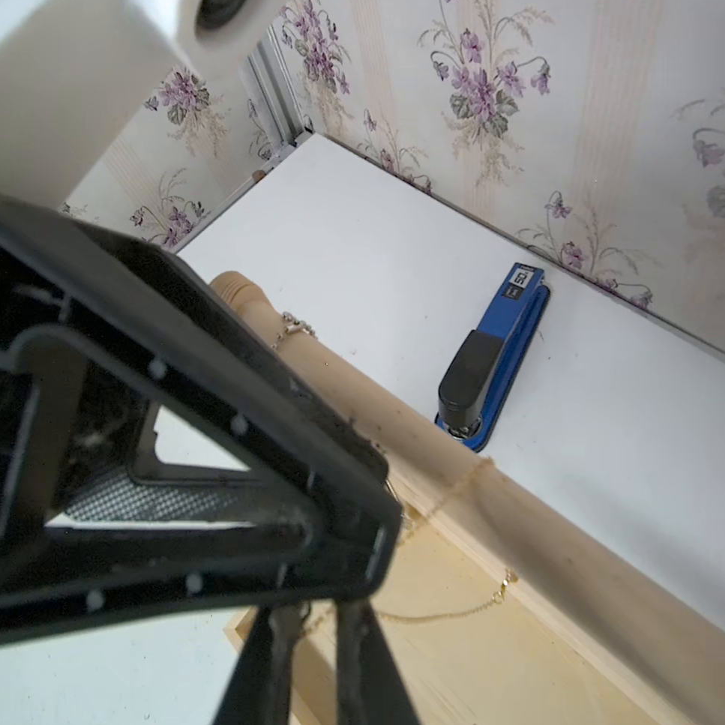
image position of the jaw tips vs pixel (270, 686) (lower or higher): Higher
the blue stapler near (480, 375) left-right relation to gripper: Right
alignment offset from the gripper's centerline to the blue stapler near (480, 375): Right by 12 cm, then down by 10 cm
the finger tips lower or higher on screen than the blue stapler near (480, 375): Lower
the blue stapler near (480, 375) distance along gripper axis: 24 cm
